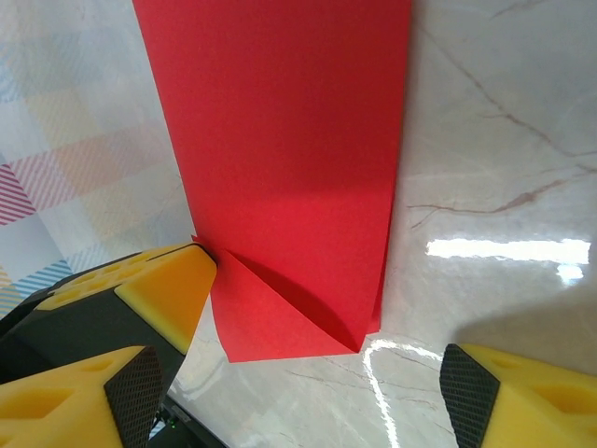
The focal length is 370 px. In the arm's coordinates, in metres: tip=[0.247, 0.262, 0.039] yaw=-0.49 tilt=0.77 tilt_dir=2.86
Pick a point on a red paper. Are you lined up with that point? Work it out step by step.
Red paper: at (281, 92)
Where the gripper would land if lowered vertically: (360, 307)
Error right in the picture ~ -0.028 m
Error up in the picture ~ 0.057 m
Picture right, in the arm's axes = (cos(yaw), sin(yaw)) = (cos(-0.49), sin(-0.49)) = (0.882, -0.471)
Picture up, in the arm's axes = (-sin(yaw), cos(yaw)) = (0.471, 0.882)
Move = error right * picture right + error up * picture up = -0.028 * (0.882, -0.471) + 0.057 * (0.471, 0.882) = (0.002, 0.063) m
New position = tip + move = (0.247, 0.262) + (0.002, 0.063) = (0.249, 0.325) m
Length of the move = sqrt(0.002**2 + 0.063**2) = 0.063 m
Lined up (within 0.02 m)? 0.063 >= 0.02, so no
